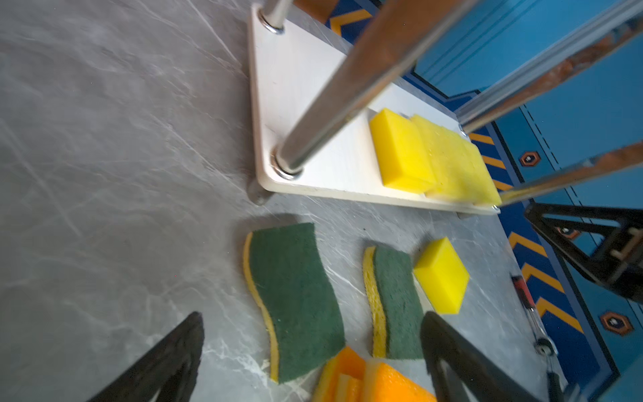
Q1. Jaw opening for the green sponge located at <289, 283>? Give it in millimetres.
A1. Just about 68 millimetres.

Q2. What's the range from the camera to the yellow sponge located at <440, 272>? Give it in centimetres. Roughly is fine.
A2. Maybe 31 centimetres.

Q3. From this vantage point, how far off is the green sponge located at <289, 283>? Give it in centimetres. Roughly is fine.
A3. Close to 19 centimetres.

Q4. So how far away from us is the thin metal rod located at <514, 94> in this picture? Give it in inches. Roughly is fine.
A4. 17 inches or so.

